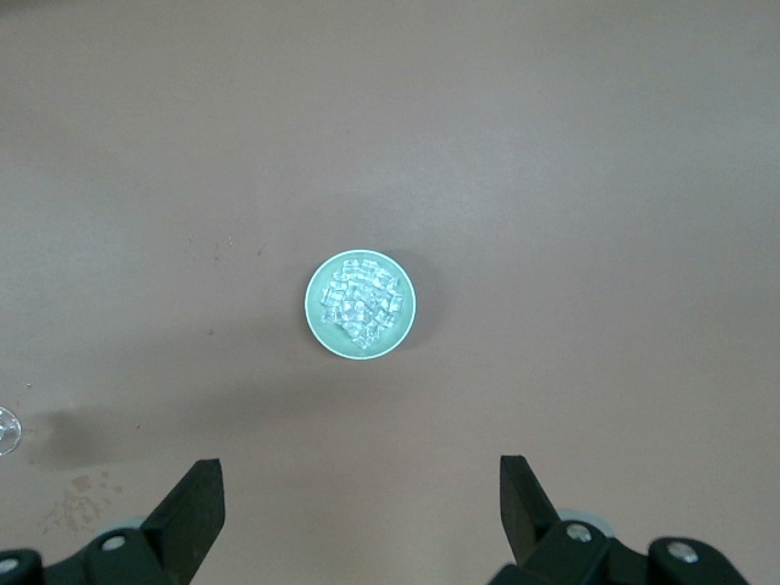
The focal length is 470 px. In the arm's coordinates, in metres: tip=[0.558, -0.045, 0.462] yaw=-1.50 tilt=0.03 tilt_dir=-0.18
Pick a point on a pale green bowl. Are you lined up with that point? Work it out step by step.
Pale green bowl: pixel (332, 335)
Where the gripper would land: (378, 312)
Error right in the picture ~ -0.059 m
Error up in the picture ~ -0.028 m
Picture right, in the arm's axes = (cos(yaw), sin(yaw)) = (cos(-1.50), sin(-1.50)) = (0.071, -0.997)
Picture up, in the arm's axes = (-sin(yaw), cos(yaw)) = (0.997, 0.071)
Move = error right * picture right + error up * picture up = -0.059 * (0.071, -0.997) + (-0.028) * (0.997, 0.071) = (-0.032, 0.057) m
Goal = tip + move = (0.558, -0.045) + (-0.032, 0.057) = (0.526, 0.012) m
Distance to move = sqrt((-0.032)**2 + 0.057**2) = 0.065 m
Lined up (within 0.02 m)? 0.065 >= 0.02, so no
